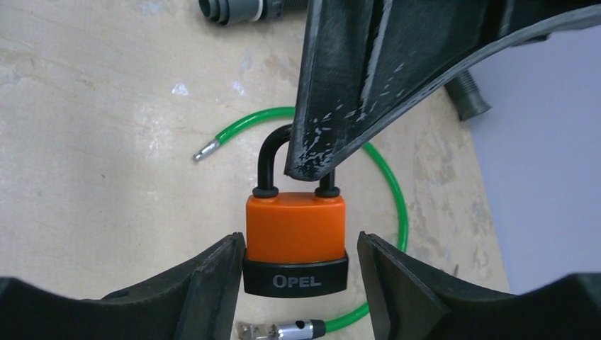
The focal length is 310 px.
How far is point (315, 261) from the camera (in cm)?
12.5
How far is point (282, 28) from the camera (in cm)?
44.5
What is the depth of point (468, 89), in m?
0.55
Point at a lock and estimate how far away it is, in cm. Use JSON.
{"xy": [295, 265], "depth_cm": 12.3}
